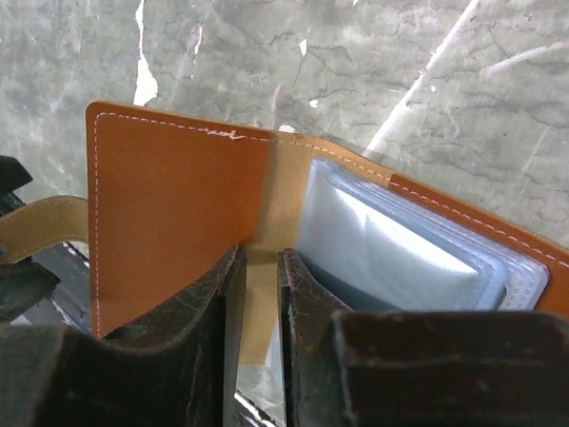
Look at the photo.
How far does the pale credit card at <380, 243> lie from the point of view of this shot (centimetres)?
11.6 centimetres

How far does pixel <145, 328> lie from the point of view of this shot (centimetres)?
7.9 centimetres

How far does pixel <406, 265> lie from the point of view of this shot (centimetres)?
11.1 centimetres

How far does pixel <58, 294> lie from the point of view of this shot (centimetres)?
31.2 centimetres

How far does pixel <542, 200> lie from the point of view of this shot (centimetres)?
10.2 centimetres

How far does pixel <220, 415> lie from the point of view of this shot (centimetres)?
8.8 centimetres

